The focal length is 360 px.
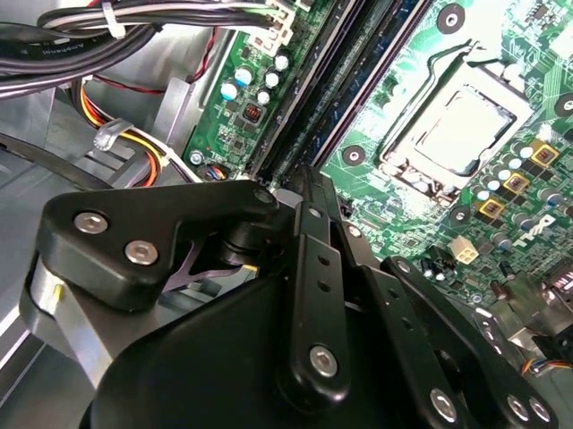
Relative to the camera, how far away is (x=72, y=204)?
74 millimetres

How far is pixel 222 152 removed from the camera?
194 mm

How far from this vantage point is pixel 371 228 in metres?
0.216

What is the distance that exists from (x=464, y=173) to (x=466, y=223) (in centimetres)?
3.8

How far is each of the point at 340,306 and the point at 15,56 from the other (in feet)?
0.390

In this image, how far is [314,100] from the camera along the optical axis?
17.4 cm

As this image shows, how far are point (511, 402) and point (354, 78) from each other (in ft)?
0.455

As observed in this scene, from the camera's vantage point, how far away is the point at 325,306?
0.076 m

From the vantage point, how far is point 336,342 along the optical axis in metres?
0.068

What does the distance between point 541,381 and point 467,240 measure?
93 mm

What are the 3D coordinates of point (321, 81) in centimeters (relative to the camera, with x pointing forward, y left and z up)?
(16.8, -1.7, 6.2)

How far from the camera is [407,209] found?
0.208 m

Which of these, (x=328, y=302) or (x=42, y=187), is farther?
(x=42, y=187)

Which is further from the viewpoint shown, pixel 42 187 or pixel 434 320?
pixel 42 187

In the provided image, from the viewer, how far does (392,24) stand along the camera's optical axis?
0.494 feet

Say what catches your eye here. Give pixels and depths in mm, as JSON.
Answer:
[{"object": "board", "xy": [372, 63], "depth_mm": 160}, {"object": "silver processor socket", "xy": [457, 134], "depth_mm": 177}]

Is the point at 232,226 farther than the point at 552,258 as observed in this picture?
No

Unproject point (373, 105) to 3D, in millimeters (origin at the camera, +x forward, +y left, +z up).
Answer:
(177, -44, 54)
